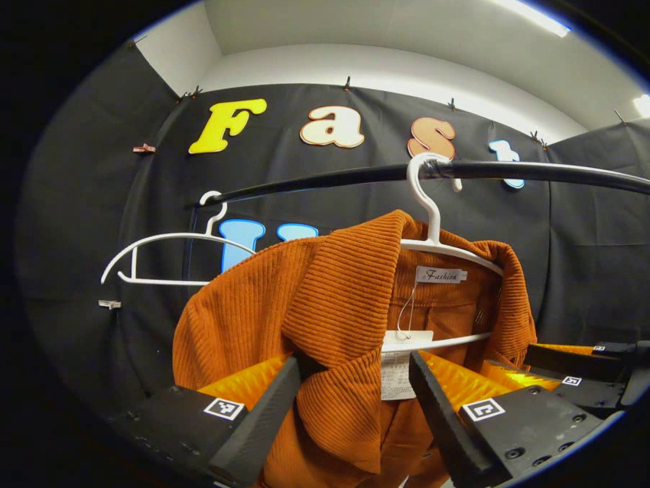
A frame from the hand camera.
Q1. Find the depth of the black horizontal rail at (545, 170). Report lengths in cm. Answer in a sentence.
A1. The black horizontal rail at (545, 170) is at a depth of 11.6 cm.

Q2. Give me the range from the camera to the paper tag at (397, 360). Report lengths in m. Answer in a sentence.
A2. The paper tag at (397, 360) is at a depth of 0.178 m.

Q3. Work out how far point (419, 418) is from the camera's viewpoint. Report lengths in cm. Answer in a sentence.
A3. Measured from the camera, point (419, 418) is 17.0 cm away.

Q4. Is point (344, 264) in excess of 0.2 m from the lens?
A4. no

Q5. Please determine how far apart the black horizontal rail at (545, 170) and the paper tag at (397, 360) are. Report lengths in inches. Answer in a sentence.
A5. A string stretched from the black horizontal rail at (545, 170) to the paper tag at (397, 360) would measure 9.3 in.

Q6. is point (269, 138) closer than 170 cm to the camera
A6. yes

